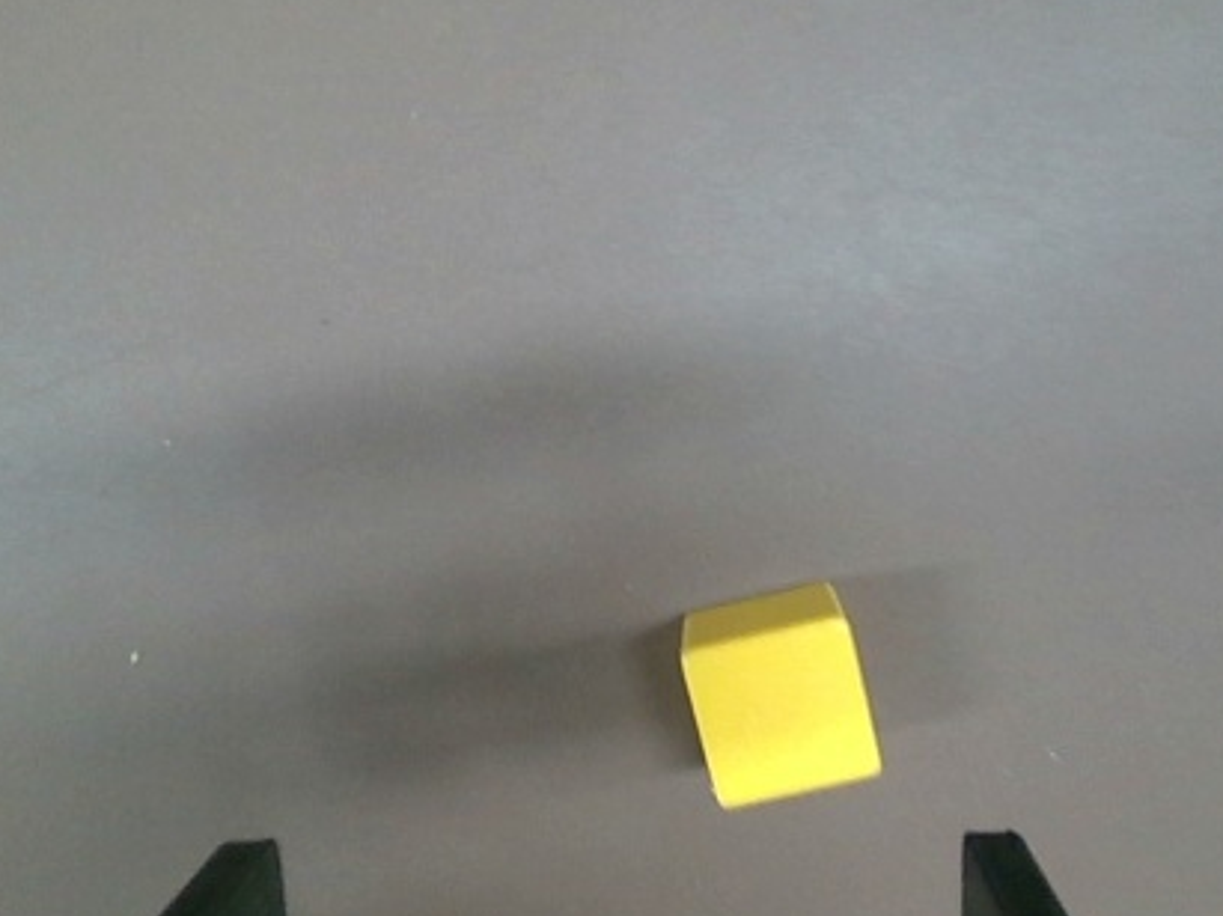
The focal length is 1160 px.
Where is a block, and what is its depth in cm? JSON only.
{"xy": [781, 691], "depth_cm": 34.3}
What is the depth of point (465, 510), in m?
0.38
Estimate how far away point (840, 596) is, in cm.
38.4
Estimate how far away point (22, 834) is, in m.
0.40
